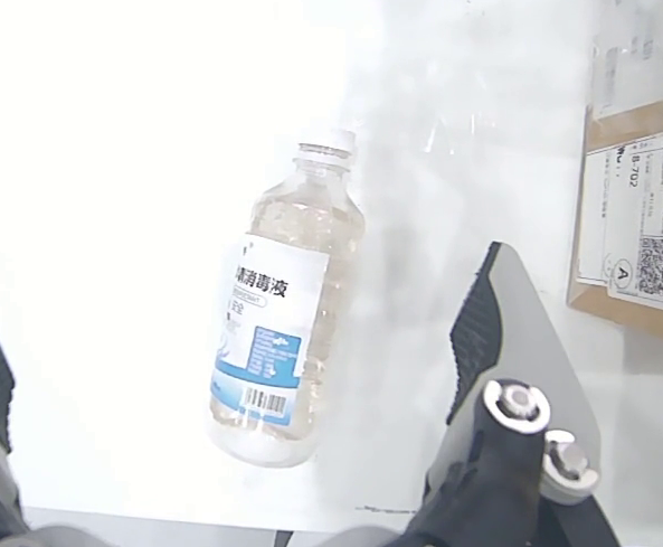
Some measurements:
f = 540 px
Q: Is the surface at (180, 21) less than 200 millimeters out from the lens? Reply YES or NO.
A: NO.
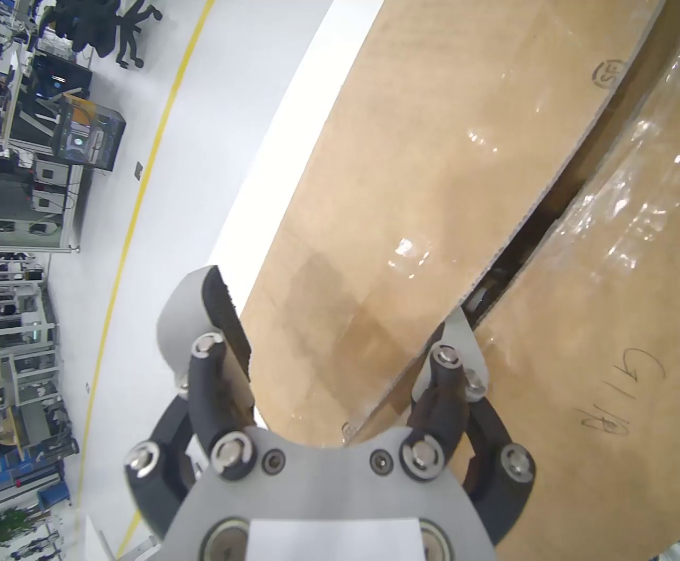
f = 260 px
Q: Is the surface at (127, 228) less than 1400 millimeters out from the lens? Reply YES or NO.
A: NO.
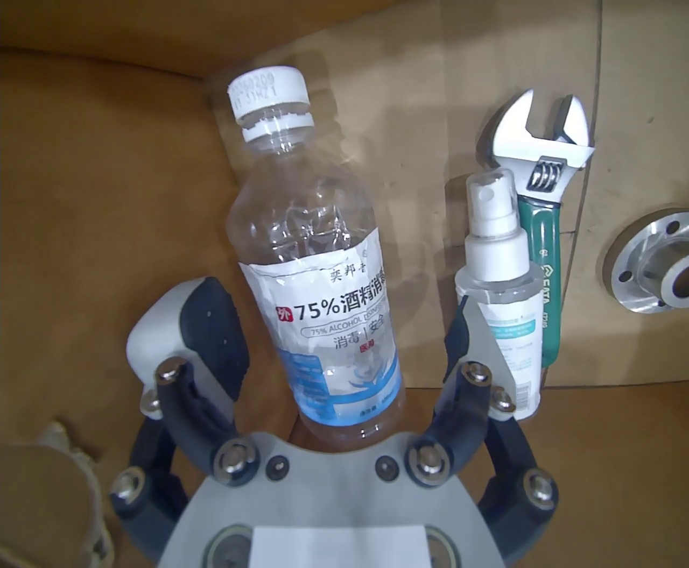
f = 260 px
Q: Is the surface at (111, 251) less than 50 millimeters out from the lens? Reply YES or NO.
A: NO.
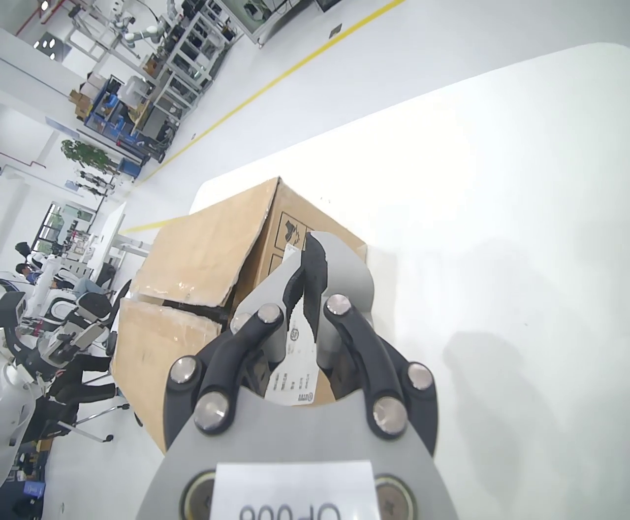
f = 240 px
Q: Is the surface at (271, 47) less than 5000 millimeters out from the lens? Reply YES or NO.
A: YES.
